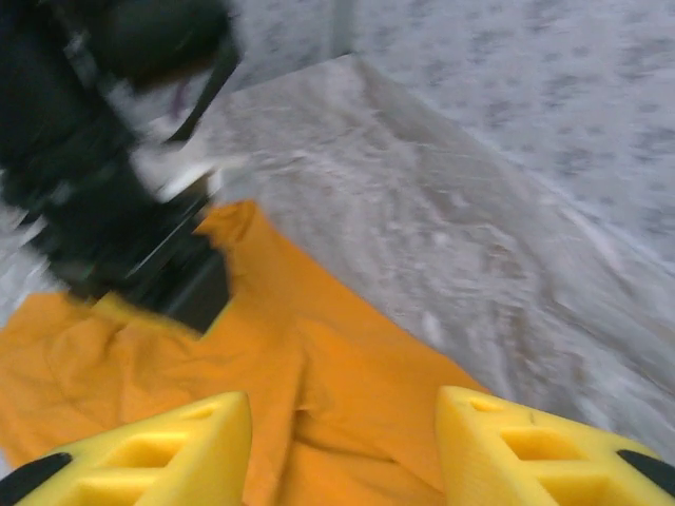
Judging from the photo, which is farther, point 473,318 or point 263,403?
point 473,318

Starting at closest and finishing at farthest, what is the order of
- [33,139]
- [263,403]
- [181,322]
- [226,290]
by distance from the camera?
[33,139], [181,322], [226,290], [263,403]

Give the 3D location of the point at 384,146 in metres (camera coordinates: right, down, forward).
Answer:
(0.060, -0.142, 0.543)

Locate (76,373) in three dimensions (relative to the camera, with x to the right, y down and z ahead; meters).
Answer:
(-0.203, 0.093, 0.315)

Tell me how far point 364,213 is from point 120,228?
0.297 meters

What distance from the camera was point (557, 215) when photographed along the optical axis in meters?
0.490

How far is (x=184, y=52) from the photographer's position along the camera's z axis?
0.182 metres

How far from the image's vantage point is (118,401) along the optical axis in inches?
12.01

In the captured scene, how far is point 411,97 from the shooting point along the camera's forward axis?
2.026 feet

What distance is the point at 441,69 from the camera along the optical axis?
587 millimetres

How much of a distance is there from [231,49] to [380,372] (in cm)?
26.3

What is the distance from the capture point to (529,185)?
0.519 metres

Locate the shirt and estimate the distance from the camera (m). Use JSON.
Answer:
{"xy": [316, 390], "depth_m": 0.328}

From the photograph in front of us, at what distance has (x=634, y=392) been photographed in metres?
0.362

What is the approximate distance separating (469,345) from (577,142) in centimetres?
29.0

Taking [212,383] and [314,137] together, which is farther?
[314,137]

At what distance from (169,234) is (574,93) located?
467mm

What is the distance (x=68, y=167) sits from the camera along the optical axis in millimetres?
181
